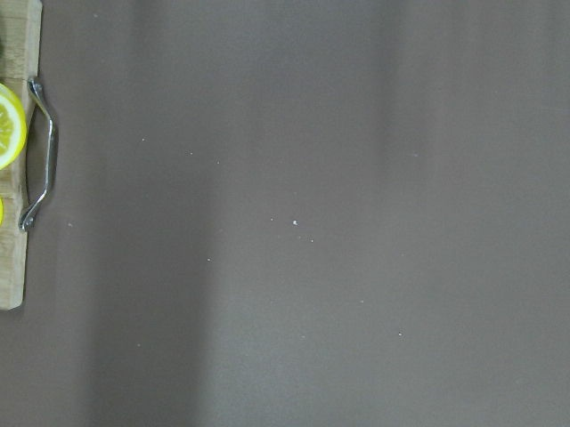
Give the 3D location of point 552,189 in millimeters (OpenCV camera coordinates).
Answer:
(212, -18, 327)

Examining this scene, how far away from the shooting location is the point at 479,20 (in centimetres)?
32.2

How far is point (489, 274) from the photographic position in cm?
33.0

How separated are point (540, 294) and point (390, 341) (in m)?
0.126

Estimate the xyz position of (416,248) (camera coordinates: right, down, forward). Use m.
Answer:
(0.104, 0.029, 0.329)

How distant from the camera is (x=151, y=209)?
1.069ft

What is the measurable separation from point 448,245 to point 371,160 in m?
0.092

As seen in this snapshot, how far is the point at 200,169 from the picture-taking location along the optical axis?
0.325m

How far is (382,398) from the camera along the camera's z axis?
0.333 metres

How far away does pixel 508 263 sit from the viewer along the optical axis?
33.0 cm

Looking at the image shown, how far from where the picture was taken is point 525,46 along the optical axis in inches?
12.73

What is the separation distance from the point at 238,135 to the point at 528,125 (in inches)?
9.05

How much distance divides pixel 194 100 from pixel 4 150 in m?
0.139

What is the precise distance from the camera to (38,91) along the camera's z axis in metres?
0.316

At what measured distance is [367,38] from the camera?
0.322 m

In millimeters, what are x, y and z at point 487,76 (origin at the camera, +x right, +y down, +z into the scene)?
(159, -107, 324)

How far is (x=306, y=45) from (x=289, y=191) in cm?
11.5

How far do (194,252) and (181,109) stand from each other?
0.113 m
